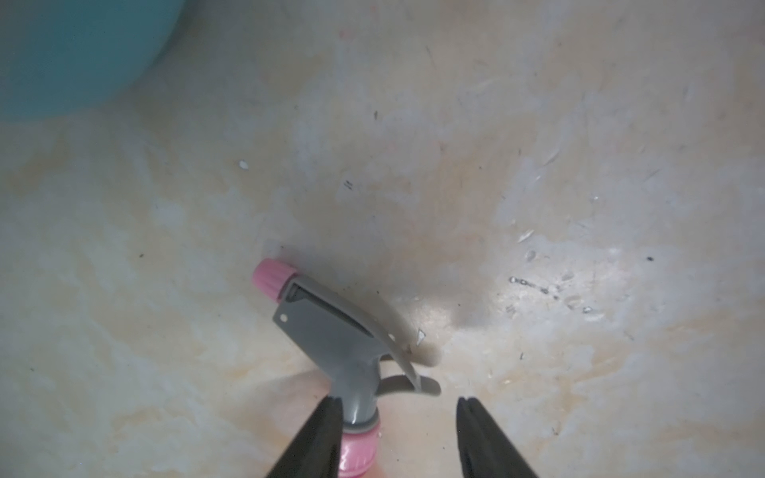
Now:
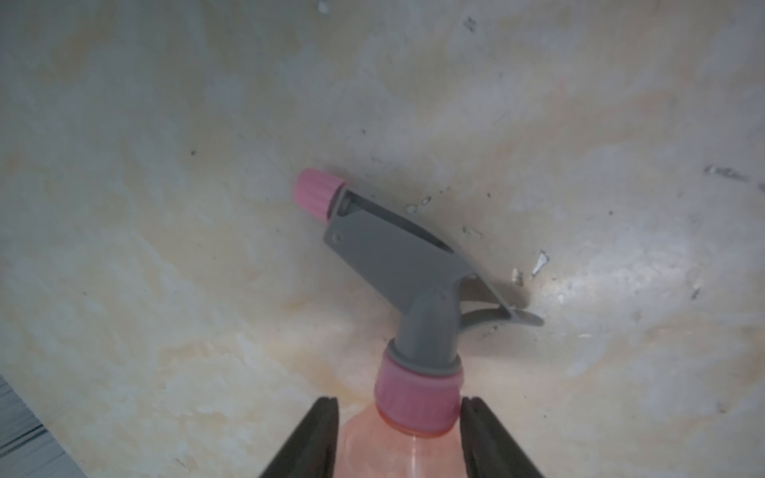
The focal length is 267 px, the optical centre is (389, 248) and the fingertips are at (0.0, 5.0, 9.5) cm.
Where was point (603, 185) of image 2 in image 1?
[451, 287]
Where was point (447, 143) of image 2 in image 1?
[343, 257]
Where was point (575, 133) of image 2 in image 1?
[427, 254]
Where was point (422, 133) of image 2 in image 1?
[325, 250]
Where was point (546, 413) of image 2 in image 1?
[444, 445]
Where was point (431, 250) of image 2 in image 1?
[357, 334]
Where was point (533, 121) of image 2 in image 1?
[399, 246]
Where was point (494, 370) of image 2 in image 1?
[402, 415]
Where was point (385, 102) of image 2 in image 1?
[296, 228]
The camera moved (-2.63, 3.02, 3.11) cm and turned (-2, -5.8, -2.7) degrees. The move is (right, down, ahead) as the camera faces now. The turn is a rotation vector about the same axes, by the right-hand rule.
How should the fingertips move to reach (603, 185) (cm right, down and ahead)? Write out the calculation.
Same point in image 1: (451, 287)
Lens distortion: small
Corrected for the turn = (451, 287) rotated by (2, 5.8, 2.7) degrees = (478, 282)
Shift in x = 478 − 603 = -125 px
Pixels from centre = 478 − 389 = 89 px
Depth = (focal length × move right − pixels from centre × move ahead) / shift = (267 × (-2.63) − 89 × 3.11) / (-125) = (-702.21 − 276.79) / (-125) = -979 / (-125) = 7.8 cm
Right of the camera = (x − centre x) × depth / focal length = (603 − 389) × 7.8 / 267 = 6.3 cm
Down from the camera = (y − centre y) × depth / focal length = (185 − 248) × 7.8 / 267 = -1.8 cm
Offset = (right, down, depth) − fingertips = (6.3, -1.8, 7.8) − (0.0, 5.0, 9.5) = (6.3, -6.8, -1.7) cm
Between the fingers? no
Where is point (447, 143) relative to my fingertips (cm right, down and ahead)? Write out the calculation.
Same point in image 1: (343, 257)
Lens distortion: small
Corrected for the turn = (343, 257) rotated by (2, 5.8, 2.7) degrees = (370, 246)
Shift in y = 246 − 143 = 103 px
Pixels from centre = 246 − 248 = -2 px
Depth = (focal length × move down − pixels from centre × move ahead) / shift = (267 × 3.02 − (-2) × 3.11) / 103 = (806.34 − (-6.22)) / 103 = 812.56 / 103 = 7.9 cm
Right of the camera ≈ 1.7 cm
Down from the camera ≈ -2.9 cm
Offset = (right, down, depth) − fingertips = (1.7, -2.9, 7.9) − (0.0, 5.0, 9.5) = (1.7, -7.9, -1.6) cm
Between the fingers? no
